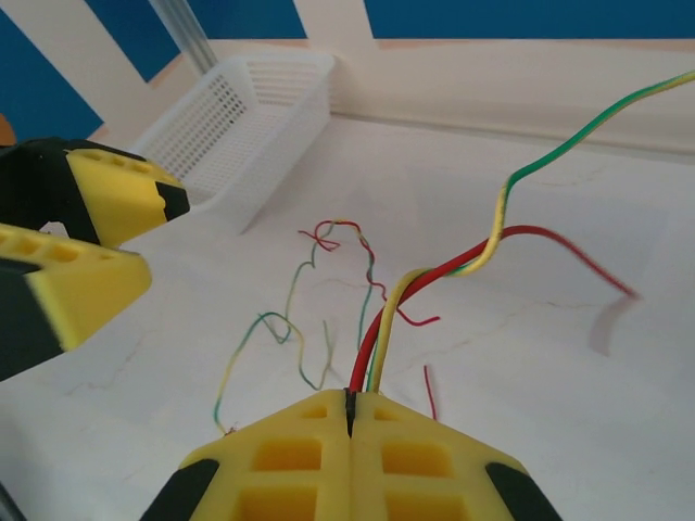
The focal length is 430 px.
How far away from the viewer does point <43, 304> sit? No need to be exact. roughly 15 cm
Looking at this photo, what's the depth of point <390, 250>? No need to be exact. roughly 54 cm
What's the range from the camera to point <604, 219>? No need to be exact. roughly 48 cm
I want the one farther from the camera, point <458, 342> or point <206, 318>. point <206, 318>
what's the real distance point <604, 219> to point <602, 315>
No need to be exact. roughly 12 cm
does point <602, 315> sit closer to the lens than point <86, 433> does
Answer yes or no. yes
Could you tell me how far apart point <43, 304> and point <206, 318> really are? No need to be exact. roughly 44 cm
